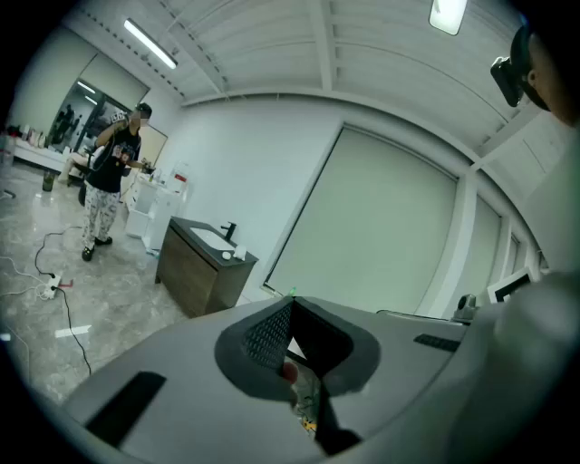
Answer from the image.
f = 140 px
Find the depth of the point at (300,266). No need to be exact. 1.3 metres
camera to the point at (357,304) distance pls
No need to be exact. 1.1 metres
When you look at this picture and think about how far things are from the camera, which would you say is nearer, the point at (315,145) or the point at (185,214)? the point at (315,145)
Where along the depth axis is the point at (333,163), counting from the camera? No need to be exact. 1.4 metres
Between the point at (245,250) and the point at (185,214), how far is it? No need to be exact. 1.2 metres
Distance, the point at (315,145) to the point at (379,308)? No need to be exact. 1.7 metres
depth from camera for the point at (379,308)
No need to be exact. 1.1 metres
